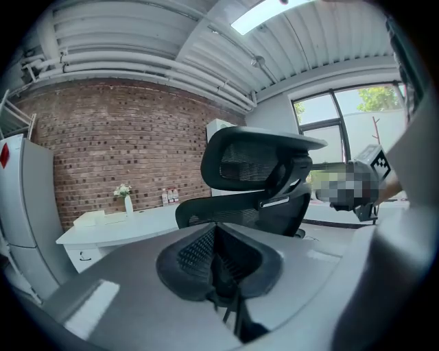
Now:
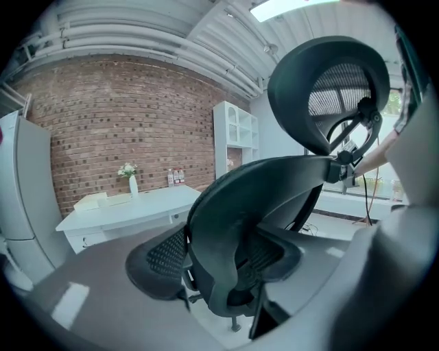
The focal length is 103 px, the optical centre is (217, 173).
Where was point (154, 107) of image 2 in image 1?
[148, 130]
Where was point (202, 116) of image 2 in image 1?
[195, 135]
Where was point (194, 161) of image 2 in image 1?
[189, 179]
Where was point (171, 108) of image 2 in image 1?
[164, 129]
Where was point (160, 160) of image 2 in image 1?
[155, 180]
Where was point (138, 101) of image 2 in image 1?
[133, 124]
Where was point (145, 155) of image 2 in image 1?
[140, 175]
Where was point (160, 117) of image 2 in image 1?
[153, 139]
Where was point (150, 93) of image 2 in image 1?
[144, 116]
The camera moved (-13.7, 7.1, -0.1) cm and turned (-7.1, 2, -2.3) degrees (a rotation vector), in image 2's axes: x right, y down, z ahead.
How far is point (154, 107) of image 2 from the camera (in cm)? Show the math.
Match in image 1: (148, 130)
Lens distortion: too large to triangulate
Depth by eye ≈ 102.9 cm
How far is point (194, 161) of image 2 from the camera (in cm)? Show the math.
Match in image 1: (189, 179)
Lens distortion: small
With the camera's turn undone = (189, 179) rotated by (7.1, -2, 2.3) degrees = (185, 165)
Shift in x = 185 - 194 = -9 px, too small to triangulate
Depth by eye ≈ 147.9 cm
